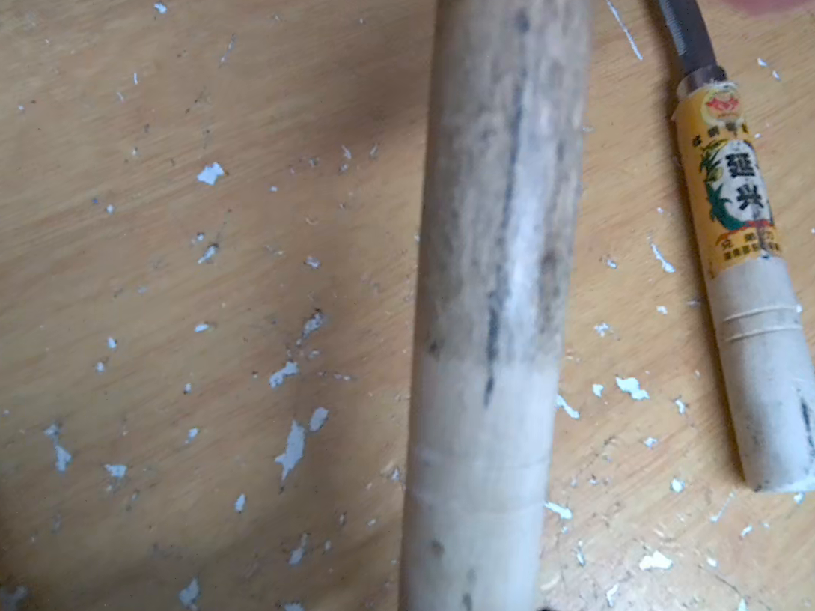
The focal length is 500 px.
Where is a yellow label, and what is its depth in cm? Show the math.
Pixel: (730, 207)
Edge pixels: (701, 88), (743, 262)
Apparent span = sqrt((743 - 701)**2 + (262 - 88)**2) = 179 px
True span ~ 6.1 cm
Depth = focal length * true span / apparent span = 500 * 6.1 / 179 = 17.0 cm
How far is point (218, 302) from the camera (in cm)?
14.3
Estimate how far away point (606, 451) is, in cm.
15.6
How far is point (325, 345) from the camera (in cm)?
14.6
